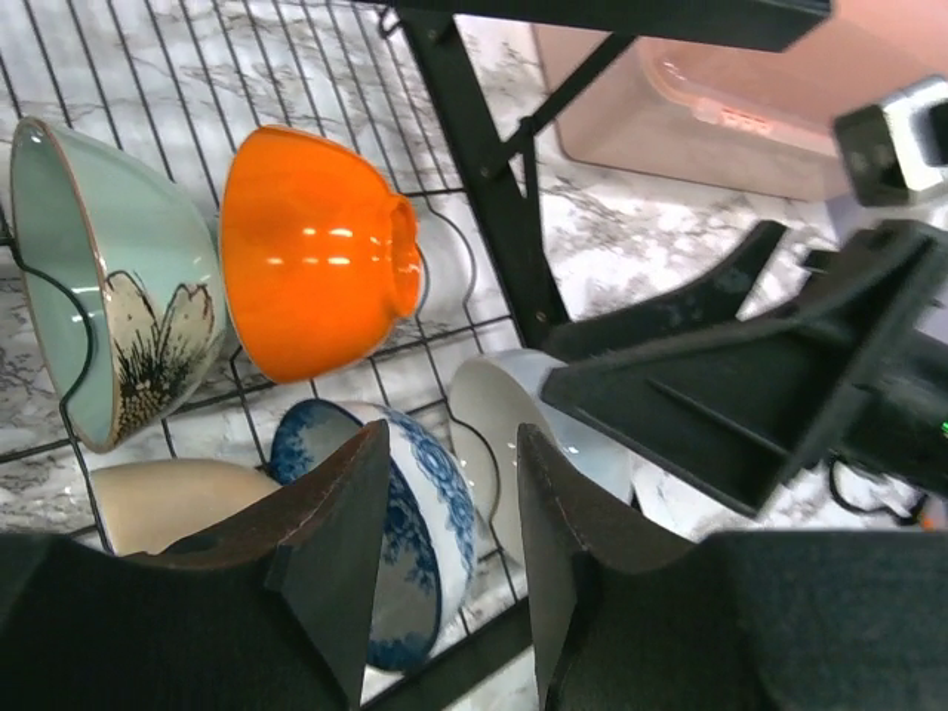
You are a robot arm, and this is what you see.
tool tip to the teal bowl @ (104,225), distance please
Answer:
It measures 124mm.
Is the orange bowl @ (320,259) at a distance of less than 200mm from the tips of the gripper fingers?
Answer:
Yes
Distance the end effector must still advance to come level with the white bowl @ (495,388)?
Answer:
108mm.
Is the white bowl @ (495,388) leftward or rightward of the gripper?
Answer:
My answer: right.
